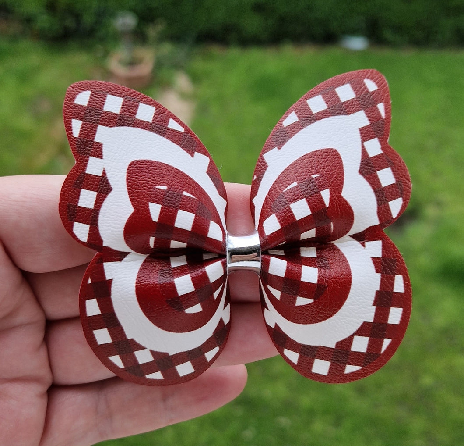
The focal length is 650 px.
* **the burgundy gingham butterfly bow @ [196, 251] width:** 8.0 centimetres.
